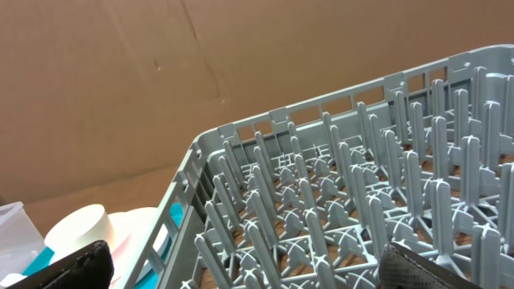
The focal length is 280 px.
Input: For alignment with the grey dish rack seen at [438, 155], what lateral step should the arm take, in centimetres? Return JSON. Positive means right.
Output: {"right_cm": 22.3}
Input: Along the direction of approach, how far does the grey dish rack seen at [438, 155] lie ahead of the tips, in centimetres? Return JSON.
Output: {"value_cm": 22.2}
